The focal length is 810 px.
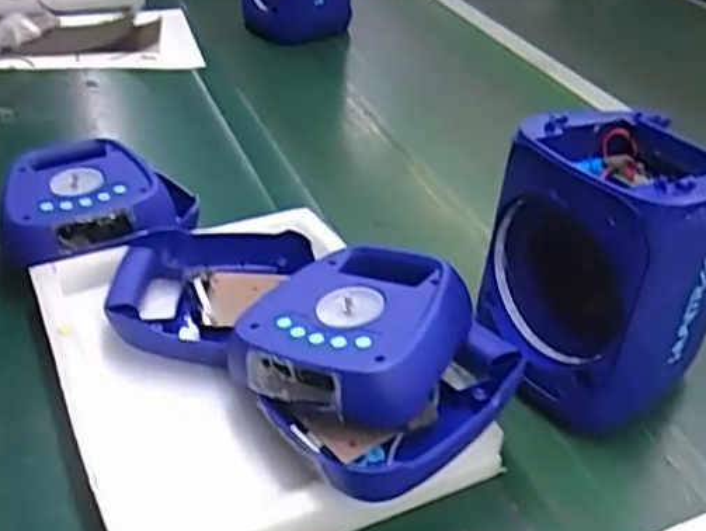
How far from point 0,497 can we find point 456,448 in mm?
324

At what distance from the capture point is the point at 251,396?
0.608 m

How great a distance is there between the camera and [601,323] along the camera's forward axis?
64.3cm

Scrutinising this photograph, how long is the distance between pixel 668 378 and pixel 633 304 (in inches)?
4.20

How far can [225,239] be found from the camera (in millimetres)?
778

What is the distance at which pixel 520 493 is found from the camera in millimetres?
614

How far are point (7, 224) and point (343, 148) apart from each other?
772 millimetres

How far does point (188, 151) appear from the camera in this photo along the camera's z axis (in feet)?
3.942

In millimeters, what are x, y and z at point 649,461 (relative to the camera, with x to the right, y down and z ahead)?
(243, 161, 676)

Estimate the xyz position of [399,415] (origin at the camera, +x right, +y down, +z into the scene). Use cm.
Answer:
(3.2, 10.2, 56.0)

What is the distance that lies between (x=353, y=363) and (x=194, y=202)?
0.343m

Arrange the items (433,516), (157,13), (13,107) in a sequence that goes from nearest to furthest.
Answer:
(433,516), (13,107), (157,13)

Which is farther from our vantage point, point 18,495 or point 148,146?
point 148,146

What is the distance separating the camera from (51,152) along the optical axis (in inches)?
32.94

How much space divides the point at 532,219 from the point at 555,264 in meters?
0.042

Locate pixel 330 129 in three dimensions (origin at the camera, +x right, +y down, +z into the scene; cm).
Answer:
(-3.9, -23.4, 140.0)

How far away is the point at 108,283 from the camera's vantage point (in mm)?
748

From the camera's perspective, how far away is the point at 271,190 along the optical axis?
1.204 metres

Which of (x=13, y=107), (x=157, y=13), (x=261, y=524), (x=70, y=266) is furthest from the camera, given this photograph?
(x=157, y=13)

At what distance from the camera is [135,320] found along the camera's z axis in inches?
26.31

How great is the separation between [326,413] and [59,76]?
2.657 feet

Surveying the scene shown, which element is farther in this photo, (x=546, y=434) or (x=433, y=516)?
(x=546, y=434)

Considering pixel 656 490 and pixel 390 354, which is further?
pixel 656 490
